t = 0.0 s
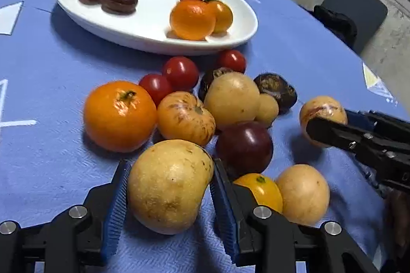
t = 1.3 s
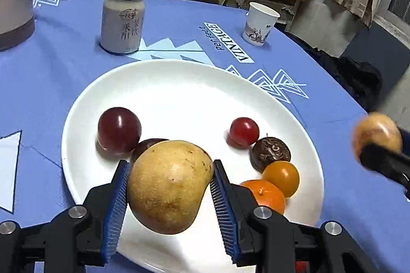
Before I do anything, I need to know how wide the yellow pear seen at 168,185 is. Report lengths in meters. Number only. 0.034
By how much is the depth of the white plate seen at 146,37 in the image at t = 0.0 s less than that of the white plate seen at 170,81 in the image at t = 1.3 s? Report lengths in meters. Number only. 0.108
